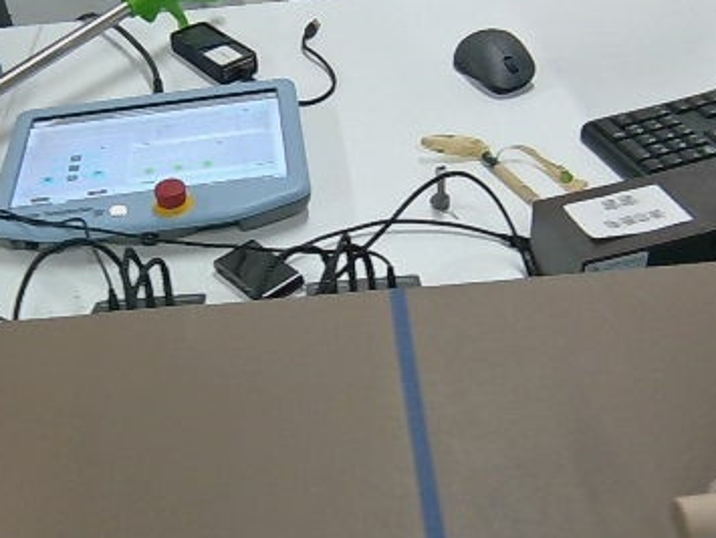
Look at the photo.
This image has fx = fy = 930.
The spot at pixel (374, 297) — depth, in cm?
about 61.3 centimeters
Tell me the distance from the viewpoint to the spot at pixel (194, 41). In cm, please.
about 108.6 centimeters
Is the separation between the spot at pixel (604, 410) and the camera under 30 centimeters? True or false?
false
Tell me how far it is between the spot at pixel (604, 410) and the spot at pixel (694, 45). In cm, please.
about 65.3 centimeters
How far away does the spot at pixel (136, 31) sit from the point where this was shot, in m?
about 1.145 meters
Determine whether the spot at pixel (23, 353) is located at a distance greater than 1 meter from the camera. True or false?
false
